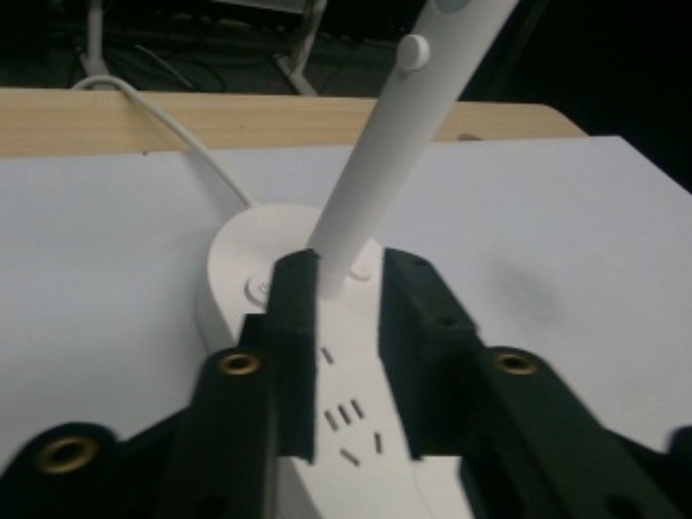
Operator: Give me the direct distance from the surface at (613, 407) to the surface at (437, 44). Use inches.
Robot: Roughly 9.8 in.
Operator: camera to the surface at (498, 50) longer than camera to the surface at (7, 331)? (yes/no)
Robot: yes
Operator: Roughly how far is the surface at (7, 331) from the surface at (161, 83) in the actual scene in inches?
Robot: Best guess: 60.1 in.
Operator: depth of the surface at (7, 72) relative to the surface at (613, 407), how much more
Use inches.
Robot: It's 38.6 in deeper.
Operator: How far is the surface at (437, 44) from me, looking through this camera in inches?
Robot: 5.3 in or so.
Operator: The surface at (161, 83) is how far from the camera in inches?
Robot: Close to 58.7 in.
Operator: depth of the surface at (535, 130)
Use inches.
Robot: Looks like 22.8 in.
